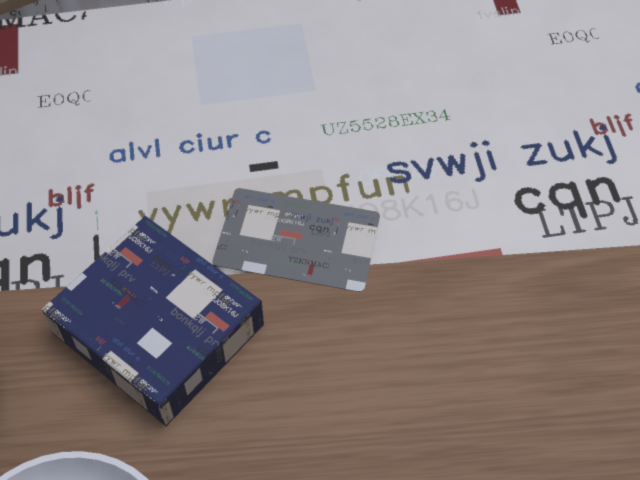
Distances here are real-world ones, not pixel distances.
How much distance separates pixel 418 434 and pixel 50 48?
346 mm

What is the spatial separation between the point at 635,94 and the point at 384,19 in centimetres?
16.7

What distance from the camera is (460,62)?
2.135ft

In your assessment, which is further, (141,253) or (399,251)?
(399,251)

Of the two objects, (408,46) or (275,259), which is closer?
(275,259)

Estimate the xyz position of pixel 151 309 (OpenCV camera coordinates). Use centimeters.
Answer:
(-8.6, 3.5, 51.9)

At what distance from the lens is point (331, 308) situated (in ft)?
1.809

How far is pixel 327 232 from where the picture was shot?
1.894 feet

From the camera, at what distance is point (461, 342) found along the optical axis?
54.0 cm

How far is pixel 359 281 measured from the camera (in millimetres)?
560

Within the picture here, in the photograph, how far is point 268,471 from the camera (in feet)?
1.646

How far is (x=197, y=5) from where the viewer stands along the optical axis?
678mm

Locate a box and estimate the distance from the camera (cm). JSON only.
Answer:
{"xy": [155, 318], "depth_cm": 51.6}

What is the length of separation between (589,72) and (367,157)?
0.158 metres

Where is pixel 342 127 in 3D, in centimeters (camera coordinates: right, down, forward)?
(1.4, -6.9, 62.2)

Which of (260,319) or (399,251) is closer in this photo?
(260,319)

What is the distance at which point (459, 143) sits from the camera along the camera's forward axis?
0.615m

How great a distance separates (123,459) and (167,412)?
3.2cm
